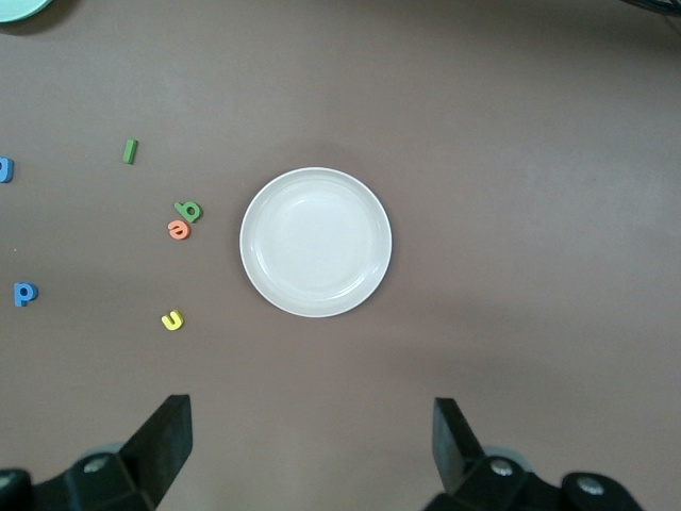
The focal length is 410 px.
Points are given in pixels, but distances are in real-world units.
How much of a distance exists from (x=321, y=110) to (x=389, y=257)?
8.32 inches

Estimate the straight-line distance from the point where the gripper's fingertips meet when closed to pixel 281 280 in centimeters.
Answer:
40.7

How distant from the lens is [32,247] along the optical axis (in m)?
0.559

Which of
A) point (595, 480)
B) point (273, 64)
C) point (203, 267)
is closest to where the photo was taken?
point (595, 480)

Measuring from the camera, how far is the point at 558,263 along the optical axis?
1.886 feet

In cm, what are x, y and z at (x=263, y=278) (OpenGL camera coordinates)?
(-10.8, -2.9, -55.7)

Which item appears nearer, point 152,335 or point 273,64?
point 273,64

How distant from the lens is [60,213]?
552 mm

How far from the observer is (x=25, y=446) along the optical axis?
607 mm

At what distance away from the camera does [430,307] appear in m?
0.582

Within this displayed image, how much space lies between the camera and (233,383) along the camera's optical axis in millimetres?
597

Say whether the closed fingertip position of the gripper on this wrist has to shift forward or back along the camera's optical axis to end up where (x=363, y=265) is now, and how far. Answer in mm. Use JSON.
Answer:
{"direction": "forward", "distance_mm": 396}

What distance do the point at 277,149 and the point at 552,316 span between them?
45.2 cm

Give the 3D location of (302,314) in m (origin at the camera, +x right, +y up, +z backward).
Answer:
(-0.055, -0.078, -0.559)

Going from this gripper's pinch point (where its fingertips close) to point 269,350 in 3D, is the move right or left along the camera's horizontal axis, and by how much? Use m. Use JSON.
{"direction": "left", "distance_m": 0.094}

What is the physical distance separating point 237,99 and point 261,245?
0.191 metres

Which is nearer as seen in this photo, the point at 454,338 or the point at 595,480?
the point at 595,480

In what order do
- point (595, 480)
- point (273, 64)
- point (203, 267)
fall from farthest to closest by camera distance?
point (203, 267) > point (273, 64) > point (595, 480)

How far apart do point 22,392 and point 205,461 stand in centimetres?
28.3

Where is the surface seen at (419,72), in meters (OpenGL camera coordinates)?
(0.099, 0.238, -0.530)

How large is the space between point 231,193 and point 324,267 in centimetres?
15.9

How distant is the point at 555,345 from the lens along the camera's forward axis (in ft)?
1.950

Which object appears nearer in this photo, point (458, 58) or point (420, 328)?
point (458, 58)

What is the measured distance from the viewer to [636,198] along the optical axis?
0.562 metres

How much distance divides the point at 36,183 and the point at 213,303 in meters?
0.282

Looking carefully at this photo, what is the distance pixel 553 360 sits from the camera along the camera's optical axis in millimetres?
599

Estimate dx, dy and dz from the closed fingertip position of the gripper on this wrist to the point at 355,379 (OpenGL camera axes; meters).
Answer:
(0.029, -0.118, -0.435)
